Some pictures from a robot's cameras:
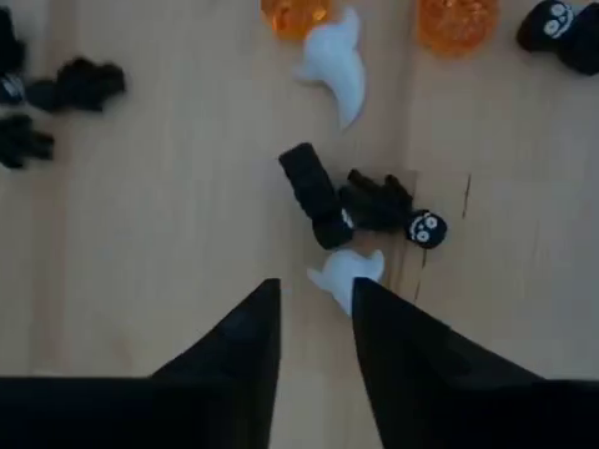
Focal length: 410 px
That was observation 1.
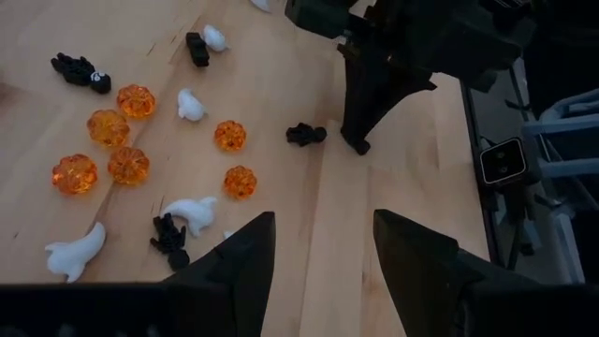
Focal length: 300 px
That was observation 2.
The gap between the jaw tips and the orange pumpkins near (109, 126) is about 16.1 centimeters.
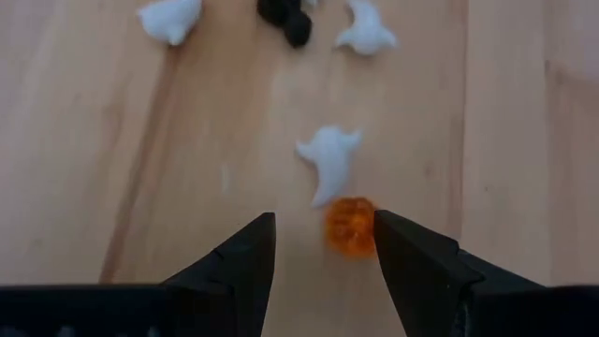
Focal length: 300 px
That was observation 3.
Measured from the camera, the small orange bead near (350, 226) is 11.7 centimeters away.
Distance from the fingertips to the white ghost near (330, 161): 2.7 centimeters.
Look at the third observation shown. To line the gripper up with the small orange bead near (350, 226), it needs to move 0.9 centimeters right.
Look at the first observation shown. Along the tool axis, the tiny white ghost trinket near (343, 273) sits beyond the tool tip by 2.3 centimeters.
